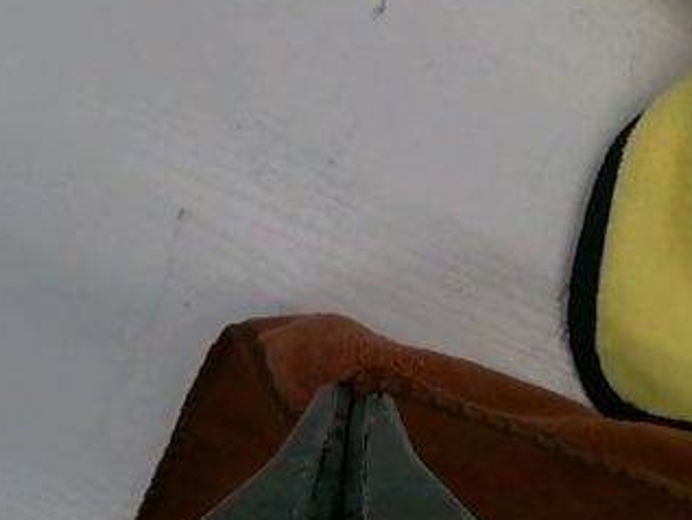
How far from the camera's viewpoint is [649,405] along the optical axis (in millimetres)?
249

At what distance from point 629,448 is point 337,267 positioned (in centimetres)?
10.1

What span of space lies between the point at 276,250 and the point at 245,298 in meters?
0.017

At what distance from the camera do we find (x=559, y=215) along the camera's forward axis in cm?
26.1

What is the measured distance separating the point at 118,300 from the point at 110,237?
0.020 metres

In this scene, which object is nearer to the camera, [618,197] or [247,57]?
[618,197]

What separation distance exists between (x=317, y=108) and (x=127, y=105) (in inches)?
2.36

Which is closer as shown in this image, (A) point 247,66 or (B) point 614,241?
(B) point 614,241

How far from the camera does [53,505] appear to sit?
262 mm

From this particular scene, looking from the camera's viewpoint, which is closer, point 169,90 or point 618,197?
point 618,197

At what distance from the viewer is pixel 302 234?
0.265 metres

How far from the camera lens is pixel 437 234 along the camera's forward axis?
26.3 cm

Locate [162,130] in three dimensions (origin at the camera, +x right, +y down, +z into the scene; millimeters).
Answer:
(-57, -41, 271)

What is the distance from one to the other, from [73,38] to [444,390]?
0.162m

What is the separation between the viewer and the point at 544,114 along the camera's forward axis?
26.4 centimetres

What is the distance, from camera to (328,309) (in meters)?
0.263

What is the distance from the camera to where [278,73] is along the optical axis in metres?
0.270

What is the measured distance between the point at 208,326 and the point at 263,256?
27mm

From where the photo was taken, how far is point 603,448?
21.9 centimetres

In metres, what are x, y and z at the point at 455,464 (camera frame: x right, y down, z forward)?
(0.029, 0.053, 0.221)

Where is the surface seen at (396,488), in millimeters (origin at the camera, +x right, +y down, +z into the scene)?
(6, 26, 96)
